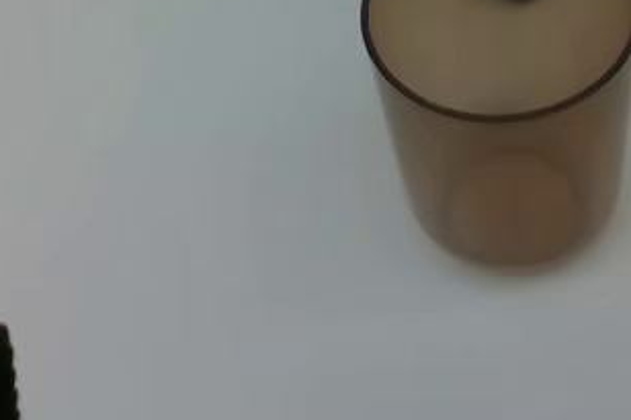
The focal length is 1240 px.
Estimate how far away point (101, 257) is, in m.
0.402
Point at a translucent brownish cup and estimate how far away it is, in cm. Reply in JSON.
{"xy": [500, 11], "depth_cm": 36.7}
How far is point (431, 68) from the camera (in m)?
0.362
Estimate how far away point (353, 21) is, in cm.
44.5
